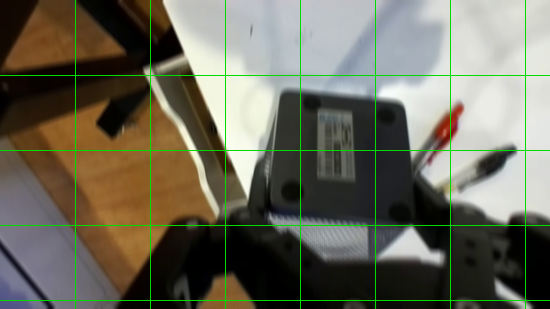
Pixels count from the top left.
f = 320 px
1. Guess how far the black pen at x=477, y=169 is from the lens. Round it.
The depth is 11 inches.
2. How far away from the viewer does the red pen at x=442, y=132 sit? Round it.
Maybe 10 inches.
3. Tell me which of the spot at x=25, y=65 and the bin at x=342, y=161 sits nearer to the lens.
It looks like the bin at x=342, y=161 is nearer.
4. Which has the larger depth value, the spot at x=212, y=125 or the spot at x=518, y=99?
The spot at x=212, y=125 is further.
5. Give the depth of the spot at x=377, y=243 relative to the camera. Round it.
Looks like 6 inches.
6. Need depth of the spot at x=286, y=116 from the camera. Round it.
Its depth is about 6 inches.
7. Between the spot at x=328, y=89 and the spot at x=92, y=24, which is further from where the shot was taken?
The spot at x=92, y=24 is farther.
